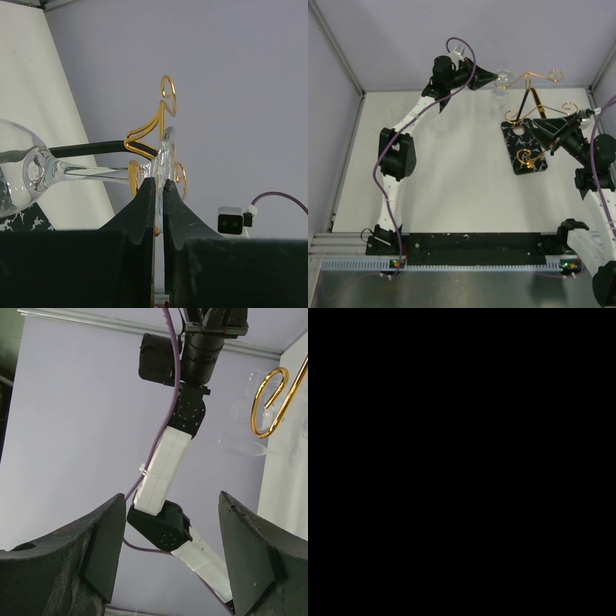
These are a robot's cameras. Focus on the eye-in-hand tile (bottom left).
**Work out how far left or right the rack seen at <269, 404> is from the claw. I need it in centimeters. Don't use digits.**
Right by seven centimetres.

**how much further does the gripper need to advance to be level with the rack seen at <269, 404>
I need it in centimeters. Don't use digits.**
Eight centimetres.

